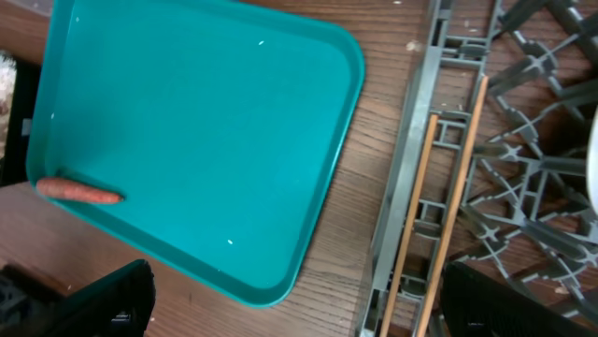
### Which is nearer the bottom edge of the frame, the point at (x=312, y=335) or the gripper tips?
the point at (x=312, y=335)

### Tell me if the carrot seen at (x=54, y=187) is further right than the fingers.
no

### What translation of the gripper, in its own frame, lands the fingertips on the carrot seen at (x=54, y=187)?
0.317 m left, 0.115 m down and 0.271 m forward

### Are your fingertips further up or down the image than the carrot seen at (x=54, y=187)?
down

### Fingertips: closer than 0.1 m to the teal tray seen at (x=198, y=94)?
no

